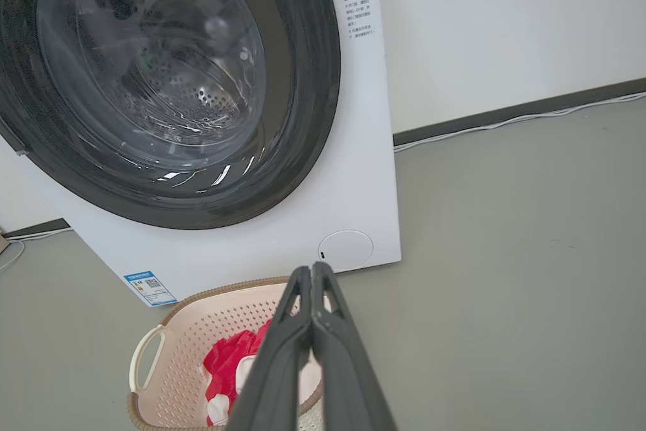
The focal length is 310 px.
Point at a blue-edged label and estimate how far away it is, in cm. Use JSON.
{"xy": [145, 283], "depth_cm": 75.2}
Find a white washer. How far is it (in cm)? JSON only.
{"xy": [187, 105], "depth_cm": 52.7}
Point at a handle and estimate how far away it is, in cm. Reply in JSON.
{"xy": [153, 332], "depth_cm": 54.7}
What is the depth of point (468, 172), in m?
0.903
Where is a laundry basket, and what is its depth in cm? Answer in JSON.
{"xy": [227, 310], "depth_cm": 61.3}
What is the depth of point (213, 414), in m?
0.454
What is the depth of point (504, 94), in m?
1.034
